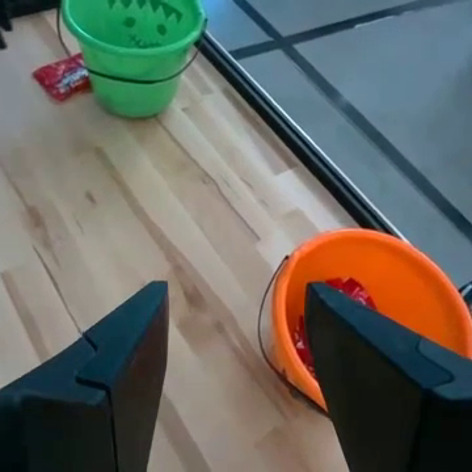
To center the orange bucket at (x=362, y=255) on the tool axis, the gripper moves 132 mm to the right and 102 mm down.
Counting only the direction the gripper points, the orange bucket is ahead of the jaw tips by 267 mm.
